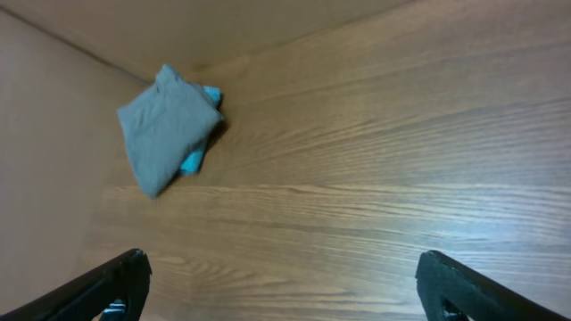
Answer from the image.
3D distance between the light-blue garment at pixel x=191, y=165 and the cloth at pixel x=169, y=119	126 millimeters
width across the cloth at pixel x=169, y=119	265 millimeters
